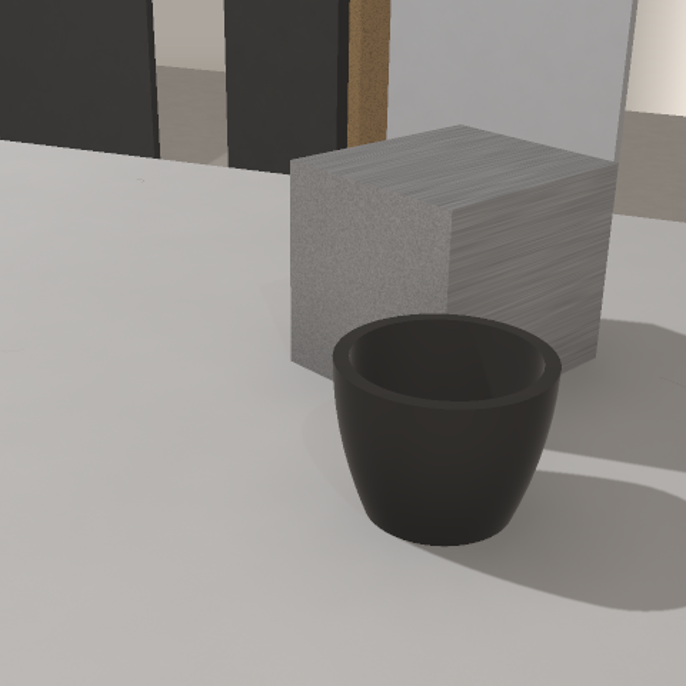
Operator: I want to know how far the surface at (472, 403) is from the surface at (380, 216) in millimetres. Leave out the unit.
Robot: 97
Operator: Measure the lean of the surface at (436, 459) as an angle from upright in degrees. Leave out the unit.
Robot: 8
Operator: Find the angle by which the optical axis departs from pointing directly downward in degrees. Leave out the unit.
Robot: 66
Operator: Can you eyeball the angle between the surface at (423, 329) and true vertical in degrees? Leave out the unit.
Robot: 2
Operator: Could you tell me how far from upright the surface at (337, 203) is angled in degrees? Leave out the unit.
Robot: 0
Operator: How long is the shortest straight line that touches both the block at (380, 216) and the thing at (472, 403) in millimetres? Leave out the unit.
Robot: 12
